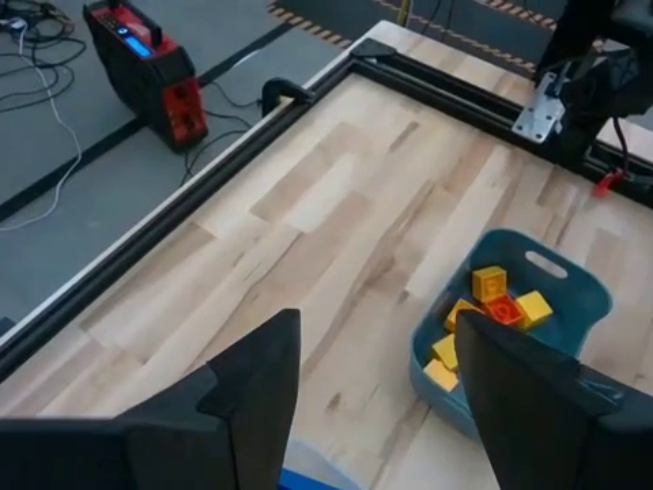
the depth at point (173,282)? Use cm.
50.6 centimeters.
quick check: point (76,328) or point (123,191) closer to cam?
Point (76,328).
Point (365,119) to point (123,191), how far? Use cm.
128.5 centimeters.
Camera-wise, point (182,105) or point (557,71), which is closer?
Point (557,71).
